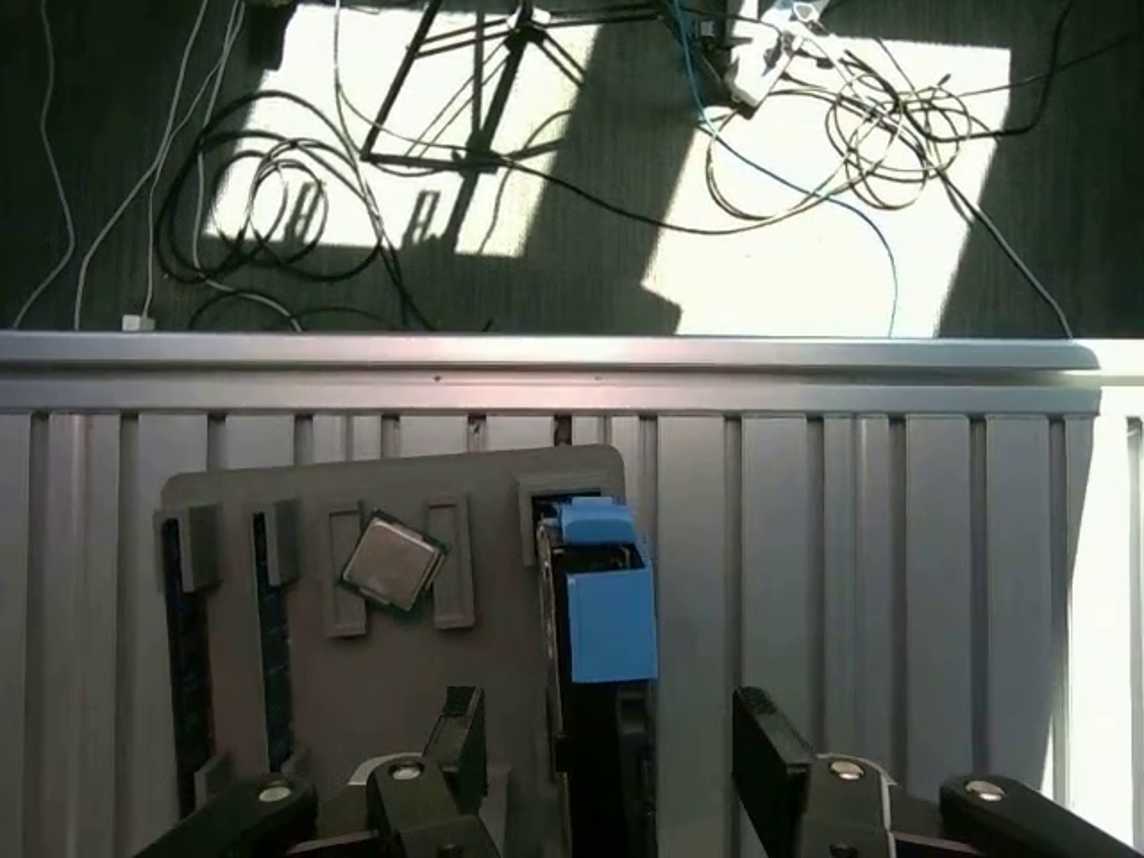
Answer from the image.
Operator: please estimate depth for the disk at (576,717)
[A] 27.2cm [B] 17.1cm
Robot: [B]
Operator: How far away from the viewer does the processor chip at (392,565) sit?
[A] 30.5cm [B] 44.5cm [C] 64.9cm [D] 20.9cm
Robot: [A]
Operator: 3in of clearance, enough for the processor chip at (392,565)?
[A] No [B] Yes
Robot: [B]
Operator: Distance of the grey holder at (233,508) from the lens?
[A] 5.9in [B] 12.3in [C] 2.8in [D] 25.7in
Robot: [B]
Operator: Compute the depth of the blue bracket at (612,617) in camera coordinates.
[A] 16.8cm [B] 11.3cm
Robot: [A]
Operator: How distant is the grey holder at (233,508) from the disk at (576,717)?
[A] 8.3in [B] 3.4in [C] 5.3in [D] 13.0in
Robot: [A]
